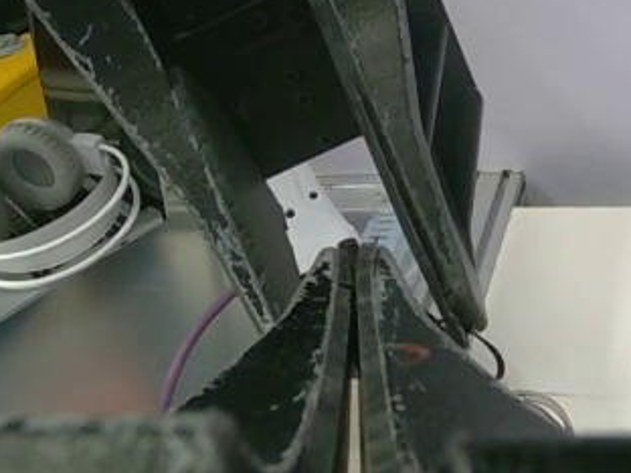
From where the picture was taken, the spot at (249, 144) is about 8.9 inches away.
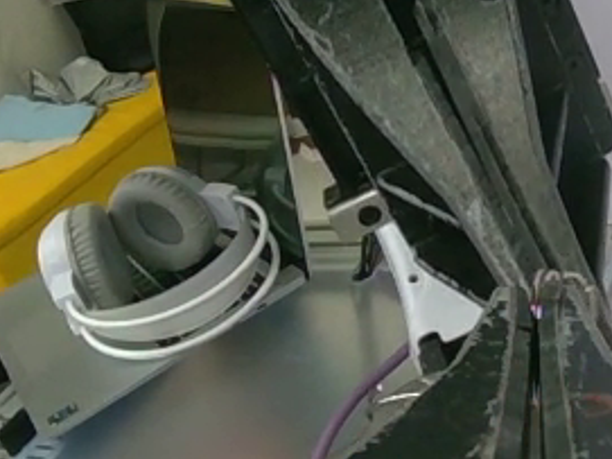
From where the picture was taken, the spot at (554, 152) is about 8.1 inches away.
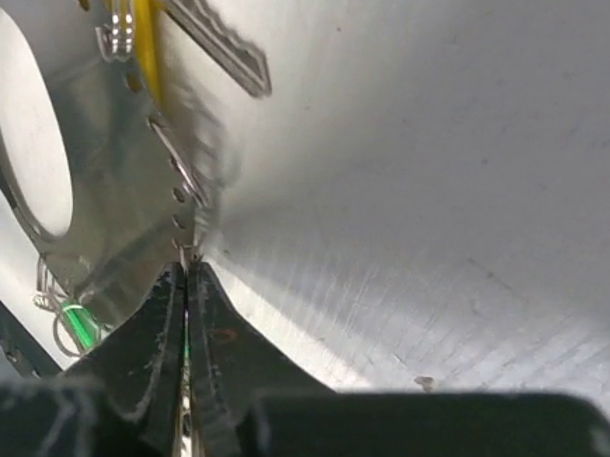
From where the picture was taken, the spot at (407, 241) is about 4.4 inches away.
